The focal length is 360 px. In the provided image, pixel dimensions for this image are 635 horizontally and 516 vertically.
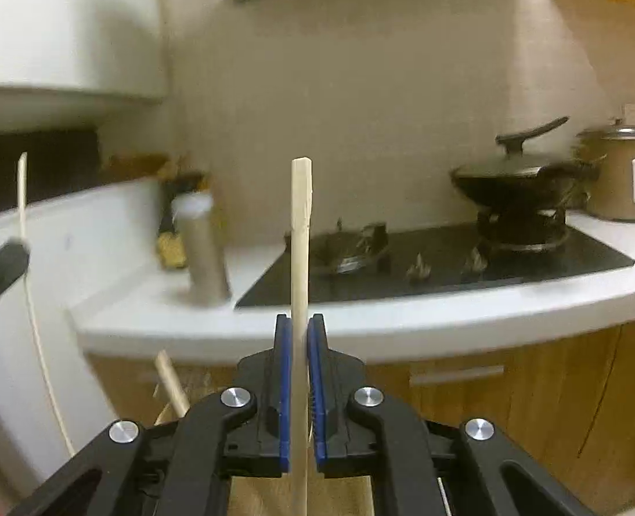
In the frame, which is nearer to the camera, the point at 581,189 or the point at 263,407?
the point at 263,407

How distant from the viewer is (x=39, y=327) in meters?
0.504

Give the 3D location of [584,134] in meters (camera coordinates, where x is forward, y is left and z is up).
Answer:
(0.708, -0.713, 0.313)

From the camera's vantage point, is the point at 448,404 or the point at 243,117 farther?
the point at 243,117

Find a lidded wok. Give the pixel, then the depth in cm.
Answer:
(522, 178), 55.2 cm

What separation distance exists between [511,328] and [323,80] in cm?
81.0

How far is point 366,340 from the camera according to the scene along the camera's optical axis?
18.46 inches

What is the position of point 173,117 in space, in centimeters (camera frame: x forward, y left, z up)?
(102.3, 46.1, 45.2)

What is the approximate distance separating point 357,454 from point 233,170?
106.1 centimetres

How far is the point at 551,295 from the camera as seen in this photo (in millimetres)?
441

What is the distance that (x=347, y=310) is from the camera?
0.530m

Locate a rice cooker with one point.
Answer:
(627, 178)

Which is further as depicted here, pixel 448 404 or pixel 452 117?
pixel 452 117

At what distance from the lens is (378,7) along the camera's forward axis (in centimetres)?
82.4

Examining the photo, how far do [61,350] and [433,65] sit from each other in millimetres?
1133

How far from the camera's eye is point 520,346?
44.6 cm

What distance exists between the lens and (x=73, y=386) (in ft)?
1.834

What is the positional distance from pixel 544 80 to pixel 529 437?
92.9 centimetres

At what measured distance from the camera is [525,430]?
19.57 inches

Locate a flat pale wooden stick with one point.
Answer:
(302, 242)
